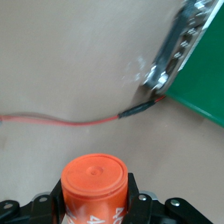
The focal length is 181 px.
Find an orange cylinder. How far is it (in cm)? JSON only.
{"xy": [94, 186], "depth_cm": 11.1}
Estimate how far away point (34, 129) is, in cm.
28.8
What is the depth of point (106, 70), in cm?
26.8
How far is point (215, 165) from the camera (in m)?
0.304
